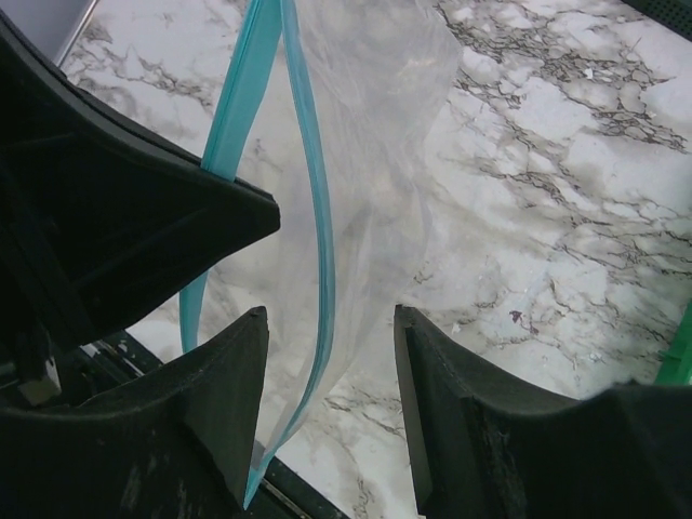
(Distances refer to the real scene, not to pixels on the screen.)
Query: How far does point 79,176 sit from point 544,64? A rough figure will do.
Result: 35 centimeters
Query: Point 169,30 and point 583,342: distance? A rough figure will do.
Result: 47 centimeters
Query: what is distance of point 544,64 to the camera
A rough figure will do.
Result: 33 centimeters
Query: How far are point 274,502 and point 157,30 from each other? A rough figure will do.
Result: 46 centimeters
